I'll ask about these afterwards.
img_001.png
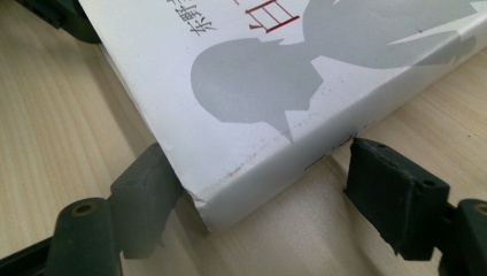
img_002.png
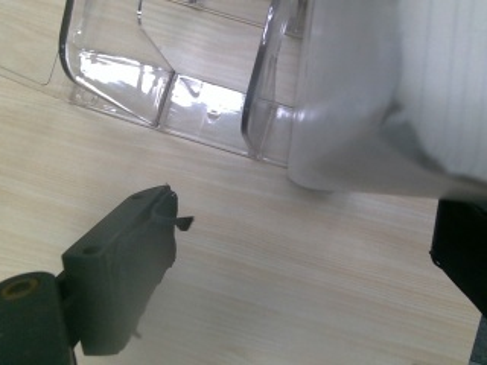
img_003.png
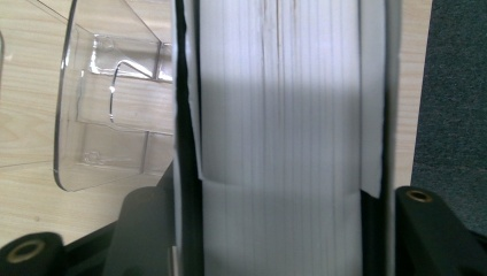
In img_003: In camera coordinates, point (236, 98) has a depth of 3 in.
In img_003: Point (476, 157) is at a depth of 36 in.
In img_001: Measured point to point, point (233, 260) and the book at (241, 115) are 2 in apart.
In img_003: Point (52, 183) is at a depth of 11 in.
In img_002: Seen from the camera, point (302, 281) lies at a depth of 10 in.
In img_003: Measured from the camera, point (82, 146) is 11 in away.
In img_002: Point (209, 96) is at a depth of 10 in.
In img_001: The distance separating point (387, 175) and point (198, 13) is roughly 3 in.
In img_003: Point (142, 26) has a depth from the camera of 11 in.
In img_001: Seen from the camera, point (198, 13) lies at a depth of 4 in.
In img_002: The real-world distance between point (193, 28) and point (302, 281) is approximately 8 in.
